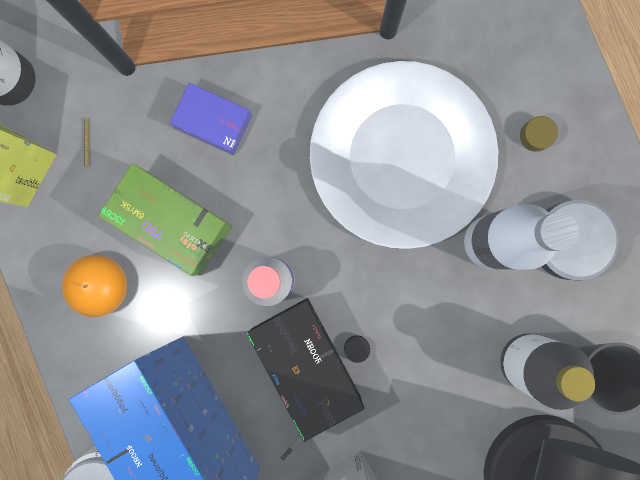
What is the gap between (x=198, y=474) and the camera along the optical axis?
58.8 centimetres

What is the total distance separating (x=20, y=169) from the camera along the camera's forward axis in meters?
0.74

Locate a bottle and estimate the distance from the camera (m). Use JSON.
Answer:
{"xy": [519, 237], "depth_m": 0.631}

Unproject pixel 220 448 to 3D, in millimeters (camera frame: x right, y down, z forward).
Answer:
(-93, 195, 687)

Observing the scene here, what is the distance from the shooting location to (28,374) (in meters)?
1.56

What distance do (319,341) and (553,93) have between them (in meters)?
0.38

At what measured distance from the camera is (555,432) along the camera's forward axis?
0.76m

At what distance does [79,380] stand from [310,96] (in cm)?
40.1

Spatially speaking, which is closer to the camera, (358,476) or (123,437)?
(123,437)

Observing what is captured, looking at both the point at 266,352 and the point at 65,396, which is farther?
the point at 65,396

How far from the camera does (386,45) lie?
0.81 metres

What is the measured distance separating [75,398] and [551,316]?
1.636ft

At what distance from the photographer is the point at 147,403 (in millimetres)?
590

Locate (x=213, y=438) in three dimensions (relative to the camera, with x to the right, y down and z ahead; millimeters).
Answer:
(-99, 185, 683)

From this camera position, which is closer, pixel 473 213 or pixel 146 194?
pixel 146 194

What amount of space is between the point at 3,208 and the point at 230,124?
0.884ft

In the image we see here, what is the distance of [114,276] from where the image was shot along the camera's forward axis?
0.76 metres

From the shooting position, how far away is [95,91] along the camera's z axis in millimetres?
813
